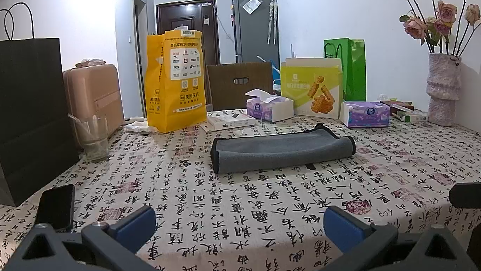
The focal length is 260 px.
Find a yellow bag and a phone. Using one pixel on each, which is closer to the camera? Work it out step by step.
Yellow bag: pixel (176, 85), depth ≈ 75.4 cm
Phone: pixel (56, 206), depth ≈ 36.5 cm
Comparison: 36.5 < 75.4
Answer: phone
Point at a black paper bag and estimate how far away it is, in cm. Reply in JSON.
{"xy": [16, 120], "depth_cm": 38.0}
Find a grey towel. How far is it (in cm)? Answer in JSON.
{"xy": [282, 151], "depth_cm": 54.7}
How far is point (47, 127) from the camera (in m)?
0.480
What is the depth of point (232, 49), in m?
4.887
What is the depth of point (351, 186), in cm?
41.1
